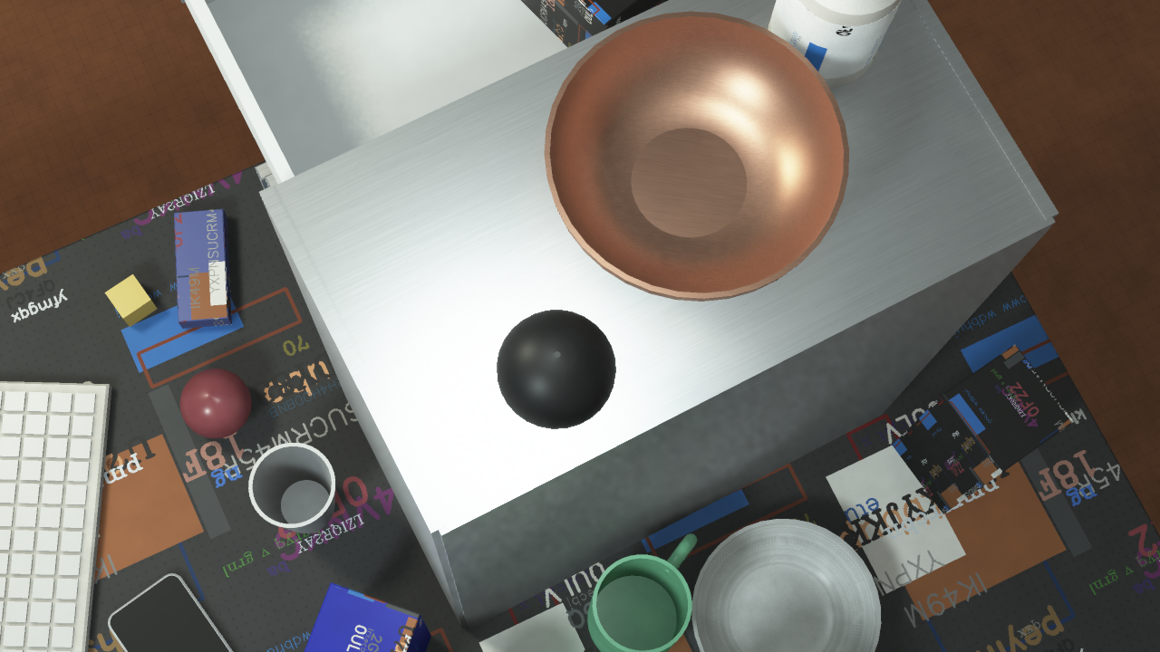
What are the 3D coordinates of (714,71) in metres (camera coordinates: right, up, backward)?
(0.076, 0.144, -1.010)

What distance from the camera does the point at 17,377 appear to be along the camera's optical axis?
148.9 centimetres

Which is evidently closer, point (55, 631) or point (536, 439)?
point (536, 439)

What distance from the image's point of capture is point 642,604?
4.763 ft

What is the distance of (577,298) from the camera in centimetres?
99.1

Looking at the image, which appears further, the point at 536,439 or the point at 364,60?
the point at 364,60

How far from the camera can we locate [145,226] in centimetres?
152.7

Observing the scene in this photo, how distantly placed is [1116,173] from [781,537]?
108.3cm

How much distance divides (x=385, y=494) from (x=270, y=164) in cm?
46.9

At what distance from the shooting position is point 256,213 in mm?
1533

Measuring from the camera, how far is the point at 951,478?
1.411 metres

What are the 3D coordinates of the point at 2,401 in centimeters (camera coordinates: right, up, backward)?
(-47.4, -6.2, -146.9)

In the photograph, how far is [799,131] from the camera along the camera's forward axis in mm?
999

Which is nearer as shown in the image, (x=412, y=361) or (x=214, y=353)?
(x=412, y=361)

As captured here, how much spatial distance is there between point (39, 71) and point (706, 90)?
1521 millimetres

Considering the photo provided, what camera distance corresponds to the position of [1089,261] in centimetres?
228.9

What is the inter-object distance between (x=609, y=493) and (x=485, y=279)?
0.650ft
